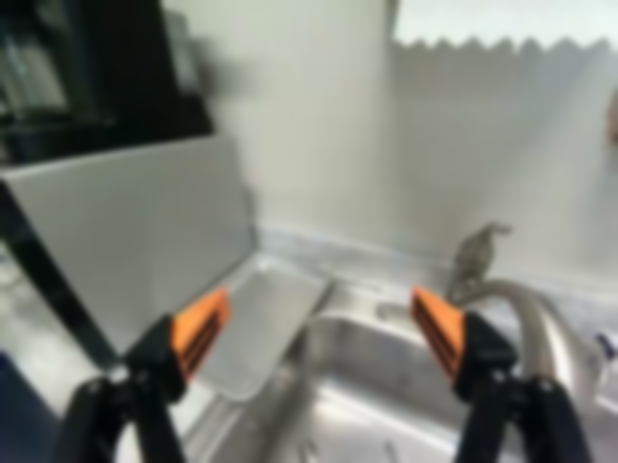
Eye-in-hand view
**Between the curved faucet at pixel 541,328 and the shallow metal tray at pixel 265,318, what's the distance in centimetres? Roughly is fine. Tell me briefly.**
Approximately 41 centimetres.

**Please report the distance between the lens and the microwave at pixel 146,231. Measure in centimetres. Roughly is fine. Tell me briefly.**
Approximately 36 centimetres.

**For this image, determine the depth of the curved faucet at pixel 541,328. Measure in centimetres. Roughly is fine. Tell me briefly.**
20 centimetres.

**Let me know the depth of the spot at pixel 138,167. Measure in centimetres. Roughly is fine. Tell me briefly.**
It's about 33 centimetres away.

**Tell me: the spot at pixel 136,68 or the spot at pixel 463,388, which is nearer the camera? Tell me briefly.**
The nearer one is the spot at pixel 463,388.

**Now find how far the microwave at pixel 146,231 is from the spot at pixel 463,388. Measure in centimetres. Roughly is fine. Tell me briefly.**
Roughly 43 centimetres.

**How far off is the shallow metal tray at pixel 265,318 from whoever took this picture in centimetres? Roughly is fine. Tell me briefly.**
The shallow metal tray at pixel 265,318 sits about 46 centimetres away.

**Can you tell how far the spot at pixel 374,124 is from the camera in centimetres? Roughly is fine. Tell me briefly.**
Roughly 42 centimetres from the viewpoint.

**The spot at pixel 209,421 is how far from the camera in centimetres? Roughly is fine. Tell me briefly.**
31 centimetres or so.

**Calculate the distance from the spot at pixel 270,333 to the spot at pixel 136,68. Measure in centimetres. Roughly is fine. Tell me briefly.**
It comes to 47 centimetres.

